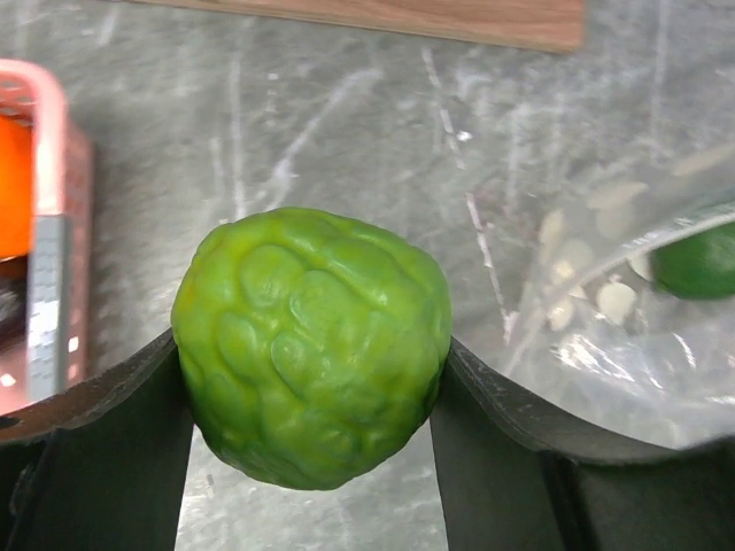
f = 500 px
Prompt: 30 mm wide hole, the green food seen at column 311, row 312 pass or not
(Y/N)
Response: N

